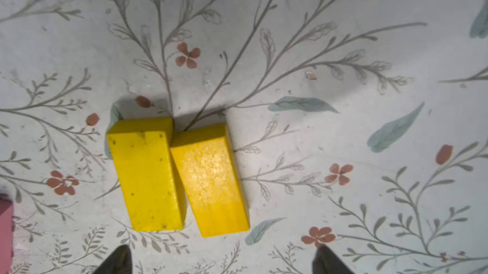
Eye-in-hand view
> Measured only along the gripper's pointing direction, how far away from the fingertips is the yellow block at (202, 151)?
4.2 cm
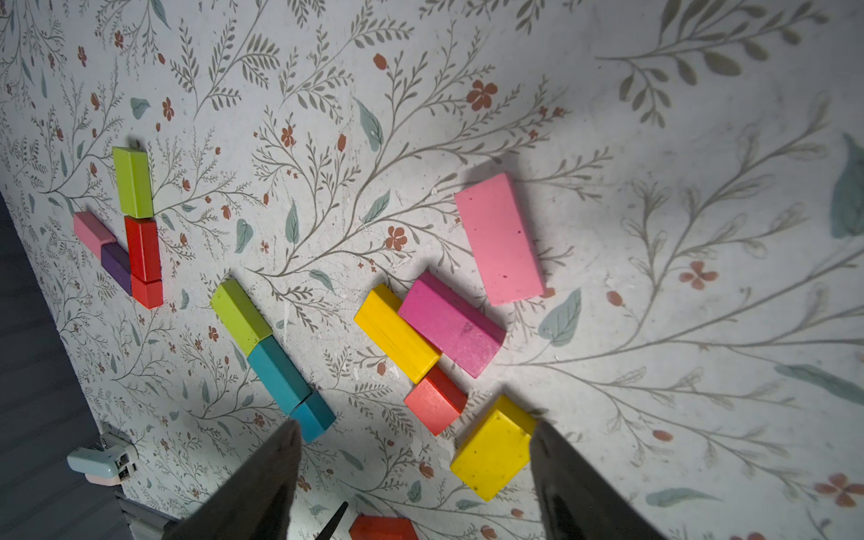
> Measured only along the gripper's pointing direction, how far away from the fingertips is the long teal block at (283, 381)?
12.5 cm
